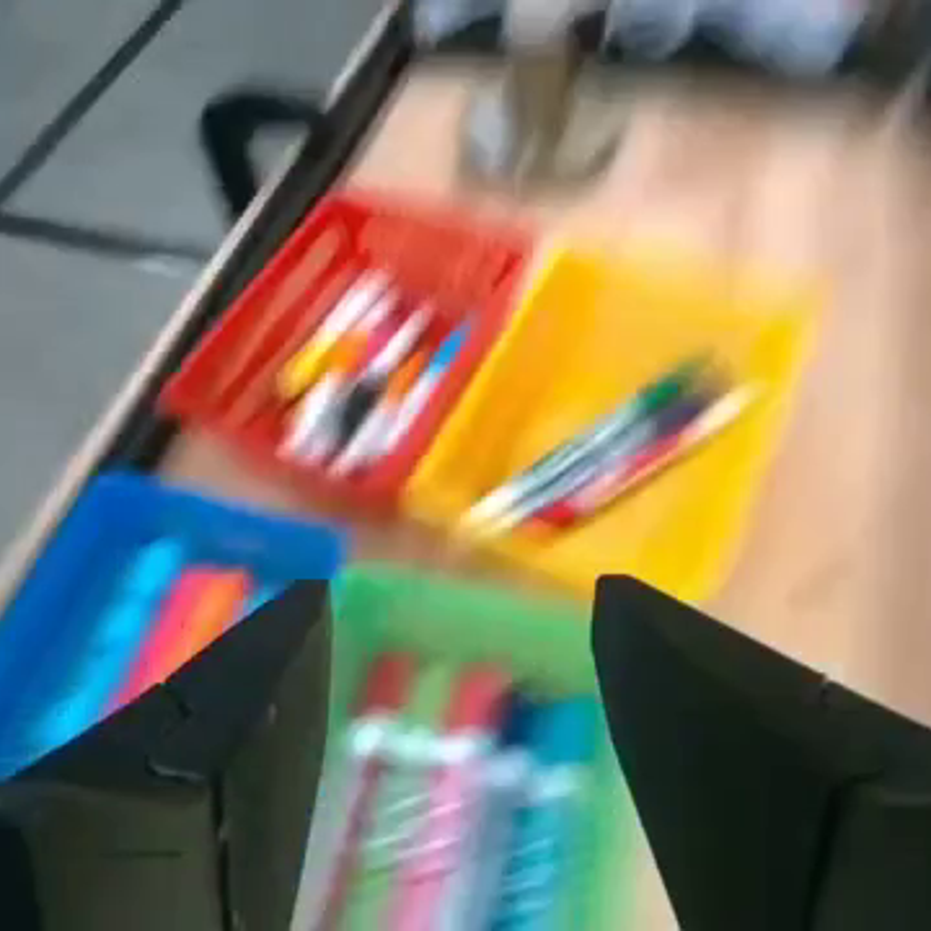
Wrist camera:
sideways offset of the green marker at pixel (673, 386) from fingertips: 11.5 centimetres to the right
Aim at the pink marker at pixel (477, 709) image vertical direction: Down
the pink marker at pixel (477, 709) depth from viewpoint: 30.3 centimetres
fingertip plane to the green marker at pixel (673, 386): 27.1 centimetres
the pink marker at pixel (477, 709) L/R: Right
